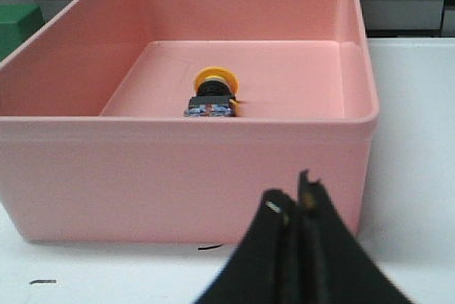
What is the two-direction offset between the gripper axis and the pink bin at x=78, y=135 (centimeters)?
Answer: It's 12 cm left and 5 cm down.
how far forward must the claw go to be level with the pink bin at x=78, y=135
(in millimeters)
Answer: Around 156 mm to go.
